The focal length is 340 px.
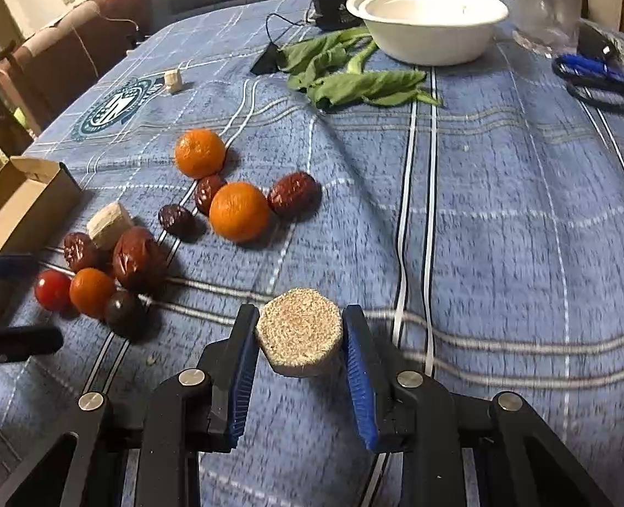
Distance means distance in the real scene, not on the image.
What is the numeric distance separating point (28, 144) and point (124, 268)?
115.0 centimetres

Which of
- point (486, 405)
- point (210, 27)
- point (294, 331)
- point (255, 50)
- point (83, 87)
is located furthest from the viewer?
point (83, 87)

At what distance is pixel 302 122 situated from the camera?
21.2 cm

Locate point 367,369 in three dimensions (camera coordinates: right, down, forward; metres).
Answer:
(0.014, 0.030, 0.083)

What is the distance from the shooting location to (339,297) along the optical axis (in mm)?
151

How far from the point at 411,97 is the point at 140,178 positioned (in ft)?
0.713

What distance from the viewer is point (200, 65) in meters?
0.358

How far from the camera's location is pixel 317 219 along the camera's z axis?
17.9 cm

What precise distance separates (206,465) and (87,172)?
0.290 meters

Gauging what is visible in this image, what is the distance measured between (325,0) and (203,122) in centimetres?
20.7

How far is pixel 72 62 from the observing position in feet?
3.483

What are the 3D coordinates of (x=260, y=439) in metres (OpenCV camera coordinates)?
(-0.020, 0.076, 0.122)

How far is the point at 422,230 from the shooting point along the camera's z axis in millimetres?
161

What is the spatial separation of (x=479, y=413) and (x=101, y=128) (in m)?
0.433

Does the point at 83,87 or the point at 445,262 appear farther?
the point at 83,87

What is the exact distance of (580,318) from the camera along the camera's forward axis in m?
0.113

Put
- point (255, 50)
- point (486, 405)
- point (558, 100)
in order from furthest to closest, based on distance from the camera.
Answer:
point (255, 50) → point (558, 100) → point (486, 405)

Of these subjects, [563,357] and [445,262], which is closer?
[563,357]

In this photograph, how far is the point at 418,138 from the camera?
19.7cm

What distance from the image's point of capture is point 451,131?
19.5cm

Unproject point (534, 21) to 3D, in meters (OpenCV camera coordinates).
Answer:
(0.233, -0.228, 0.227)

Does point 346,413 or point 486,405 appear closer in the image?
point 486,405

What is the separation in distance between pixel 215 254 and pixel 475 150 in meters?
0.164
